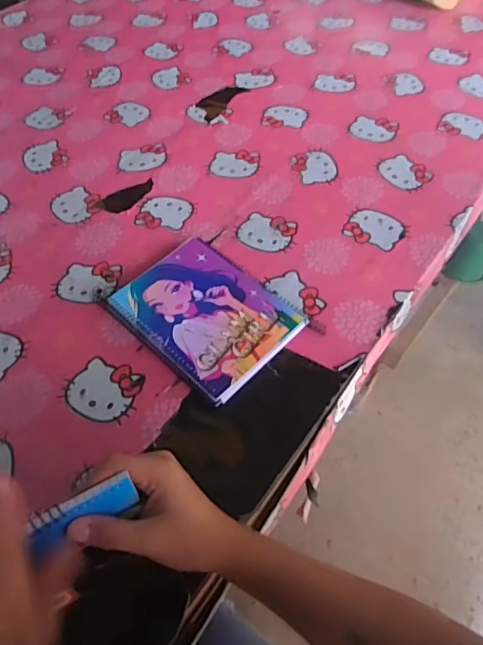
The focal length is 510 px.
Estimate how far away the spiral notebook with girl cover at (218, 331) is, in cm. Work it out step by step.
Endpoints: (152, 265), (264, 366)
Real size ~ 18.4 cm
Apparent size = sqrt((264 - 152)**2 + (366 - 265)**2) = 151 px
Distance = focal length * real size / apparent size = 510 * 18.4 / 151 = 62.1 cm
